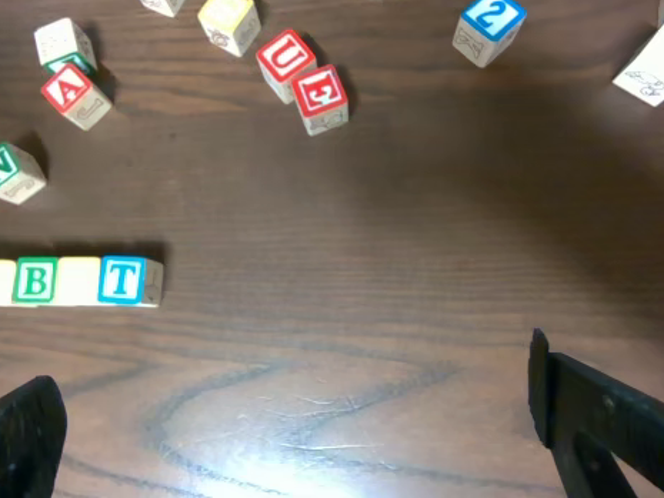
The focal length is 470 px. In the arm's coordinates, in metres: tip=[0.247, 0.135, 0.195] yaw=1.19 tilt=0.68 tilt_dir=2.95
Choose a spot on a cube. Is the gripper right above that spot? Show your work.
Cube: pixel (287, 60)
Where the gripper would land: (336, 371)
Error right in the image ≈ -0.026 m
Error up in the image ≈ 0.197 m
Image right, in the arm's axes = (cos(yaw), sin(yaw)) = (cos(1.19), sin(1.19)) = (0.372, 0.928)
Image up, in the arm's axes = (-sin(yaw), cos(yaw)) = (-0.928, 0.372)
Move = error right × image right + error up × image up = -0.026 × (0.372, 0.928) + 0.197 × (-0.928, 0.372) = (-0.192, 0.049) m
New position = tip + move = (0.247, 0.135) + (-0.192, 0.049) = (0.055, 0.184) m
Length of the move = √((-0.192)² + 0.049²) = 0.198 m
Lined up (within 0.02 m)? 0.198 ≥ 0.02, so no
